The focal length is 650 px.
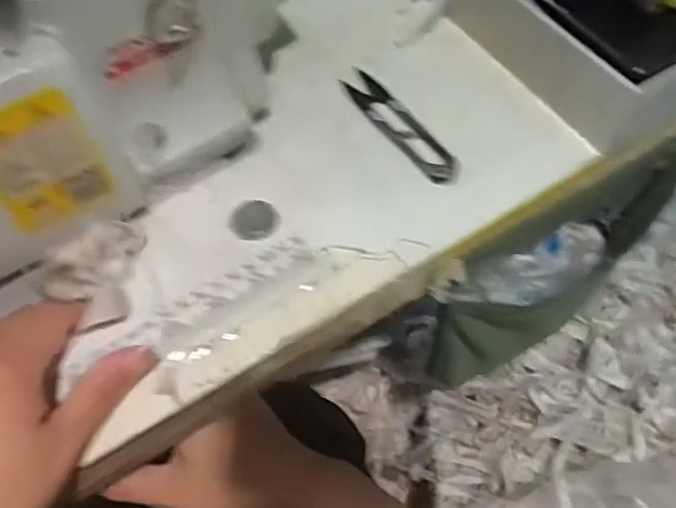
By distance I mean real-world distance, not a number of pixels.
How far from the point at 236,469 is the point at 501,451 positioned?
1.298 ft

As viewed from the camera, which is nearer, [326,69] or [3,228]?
[3,228]

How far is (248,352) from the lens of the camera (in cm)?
32.6

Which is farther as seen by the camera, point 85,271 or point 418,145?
point 418,145

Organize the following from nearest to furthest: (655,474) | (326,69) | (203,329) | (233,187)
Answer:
1. (203,329)
2. (233,187)
3. (326,69)
4. (655,474)

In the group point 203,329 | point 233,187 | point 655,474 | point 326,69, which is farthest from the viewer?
point 655,474

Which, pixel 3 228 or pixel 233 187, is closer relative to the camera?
pixel 3 228

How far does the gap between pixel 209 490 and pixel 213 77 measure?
0.225 metres

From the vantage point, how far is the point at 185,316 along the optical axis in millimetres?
336

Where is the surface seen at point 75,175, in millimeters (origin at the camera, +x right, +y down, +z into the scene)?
(-127, -38, 315)

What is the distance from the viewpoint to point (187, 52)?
343 mm

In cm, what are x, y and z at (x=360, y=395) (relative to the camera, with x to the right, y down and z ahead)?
(2.5, 16.2, 74.6)

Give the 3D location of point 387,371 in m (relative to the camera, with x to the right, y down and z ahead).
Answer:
(0.058, 0.137, 0.762)

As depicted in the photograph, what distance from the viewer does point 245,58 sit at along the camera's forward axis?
1.207 ft

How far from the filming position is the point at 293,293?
342mm

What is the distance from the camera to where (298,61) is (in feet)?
1.384

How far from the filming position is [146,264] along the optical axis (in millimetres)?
352

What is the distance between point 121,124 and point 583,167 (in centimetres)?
25.8

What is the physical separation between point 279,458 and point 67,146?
0.643 ft

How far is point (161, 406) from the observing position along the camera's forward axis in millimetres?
313

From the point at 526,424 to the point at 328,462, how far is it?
0.393 meters

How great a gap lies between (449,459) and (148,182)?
1.597 feet

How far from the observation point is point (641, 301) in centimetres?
68.2
